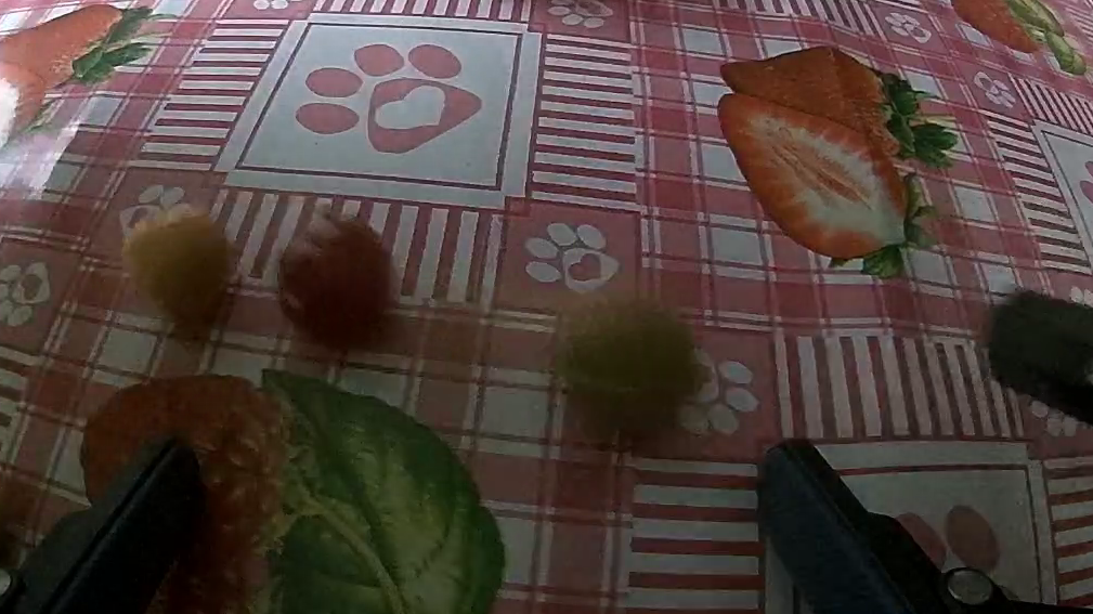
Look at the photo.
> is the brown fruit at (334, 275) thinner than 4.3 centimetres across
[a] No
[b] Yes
b
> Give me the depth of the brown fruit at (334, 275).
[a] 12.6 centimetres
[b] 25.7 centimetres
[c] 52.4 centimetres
a
